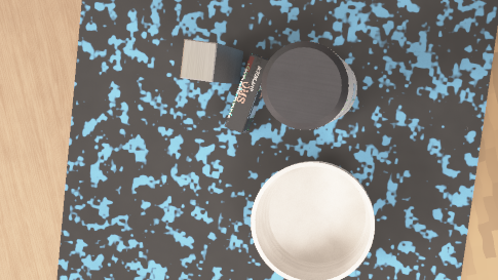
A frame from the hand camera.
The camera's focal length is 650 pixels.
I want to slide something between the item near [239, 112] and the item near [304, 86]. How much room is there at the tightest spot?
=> 1.8 cm
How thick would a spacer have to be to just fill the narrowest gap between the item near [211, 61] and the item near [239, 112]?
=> 0.5 cm
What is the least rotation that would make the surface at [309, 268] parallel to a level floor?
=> 79 deg
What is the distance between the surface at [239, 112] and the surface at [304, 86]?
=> 12.8 cm
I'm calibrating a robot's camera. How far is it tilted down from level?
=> 78 deg
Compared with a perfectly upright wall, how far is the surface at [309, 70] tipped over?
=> 90 deg
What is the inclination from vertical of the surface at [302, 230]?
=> 90 deg
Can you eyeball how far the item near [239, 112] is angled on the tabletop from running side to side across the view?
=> 69 deg
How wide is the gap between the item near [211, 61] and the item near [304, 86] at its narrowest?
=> 4.2 cm
